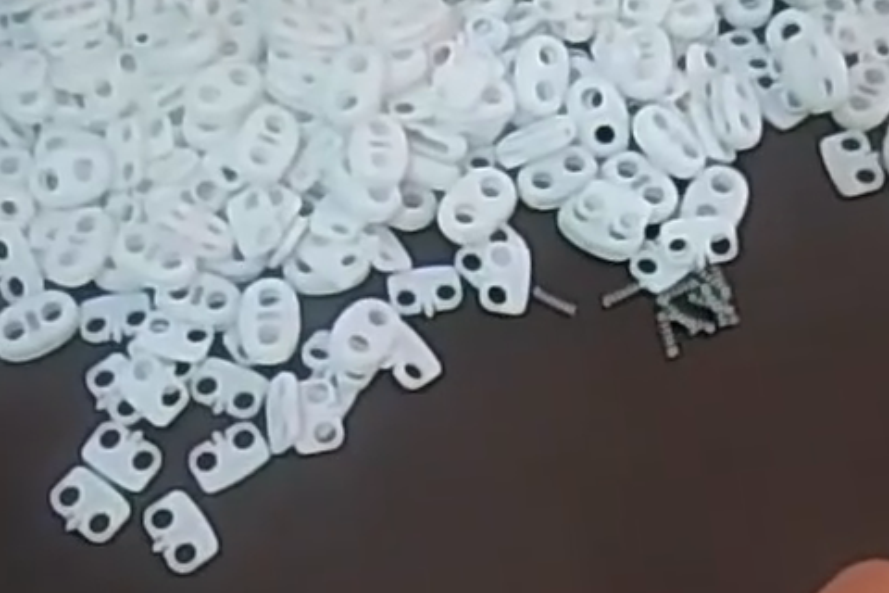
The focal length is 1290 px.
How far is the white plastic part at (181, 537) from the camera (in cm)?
30.2
